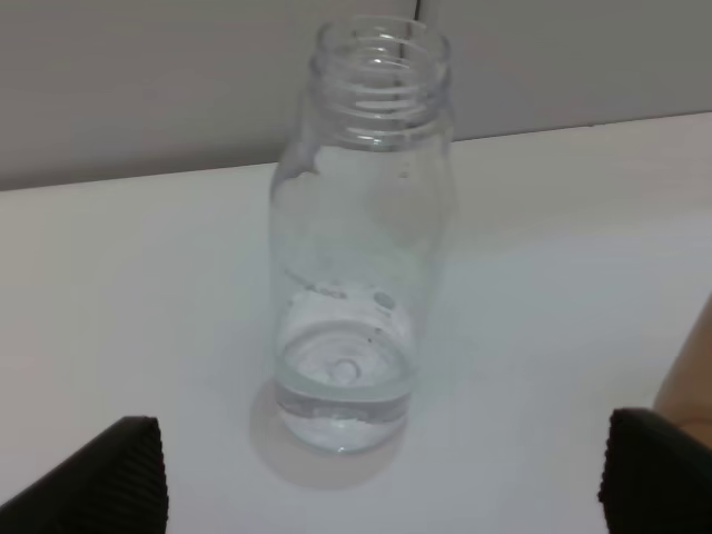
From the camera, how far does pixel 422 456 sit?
0.29 meters

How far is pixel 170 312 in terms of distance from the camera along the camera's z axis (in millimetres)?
346

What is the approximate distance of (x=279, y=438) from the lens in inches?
11.49

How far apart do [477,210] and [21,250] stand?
0.28m

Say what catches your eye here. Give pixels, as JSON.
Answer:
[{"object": "bottle", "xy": [362, 234]}]

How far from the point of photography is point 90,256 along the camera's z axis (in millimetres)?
372

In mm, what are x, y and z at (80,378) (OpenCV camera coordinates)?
(-127, 49, 306)

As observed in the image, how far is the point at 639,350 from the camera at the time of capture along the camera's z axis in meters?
0.37

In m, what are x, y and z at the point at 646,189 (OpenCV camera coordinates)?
(0.211, -0.060, 0.504)

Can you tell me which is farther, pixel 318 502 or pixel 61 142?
pixel 61 142

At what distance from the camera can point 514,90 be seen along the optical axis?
0.51 metres

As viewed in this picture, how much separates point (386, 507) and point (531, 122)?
359 mm

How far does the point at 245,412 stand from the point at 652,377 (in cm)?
20.8

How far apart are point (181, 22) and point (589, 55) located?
0.30m

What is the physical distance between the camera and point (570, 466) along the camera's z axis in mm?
299

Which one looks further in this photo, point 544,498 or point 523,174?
point 523,174

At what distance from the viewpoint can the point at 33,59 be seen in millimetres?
385

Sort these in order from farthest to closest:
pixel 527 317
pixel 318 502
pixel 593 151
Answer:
pixel 593 151, pixel 527 317, pixel 318 502
